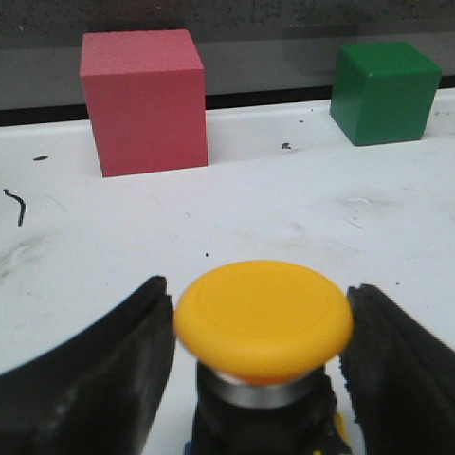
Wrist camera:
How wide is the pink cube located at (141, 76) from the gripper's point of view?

6 centimetres

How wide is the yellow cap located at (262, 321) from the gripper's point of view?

4 centimetres

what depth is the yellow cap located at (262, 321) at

10 centimetres

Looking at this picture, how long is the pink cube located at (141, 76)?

8 centimetres

